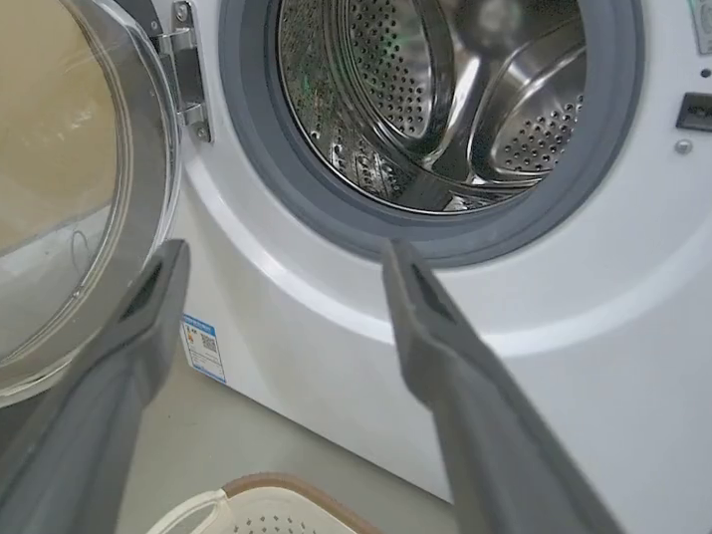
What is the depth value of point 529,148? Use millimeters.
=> 709 mm
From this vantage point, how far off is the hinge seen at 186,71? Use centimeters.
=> 45.1 cm
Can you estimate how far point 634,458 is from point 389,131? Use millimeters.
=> 552 mm
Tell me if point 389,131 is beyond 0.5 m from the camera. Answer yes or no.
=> yes
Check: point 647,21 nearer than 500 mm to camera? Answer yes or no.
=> yes
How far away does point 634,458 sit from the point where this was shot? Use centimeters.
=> 43.3 cm
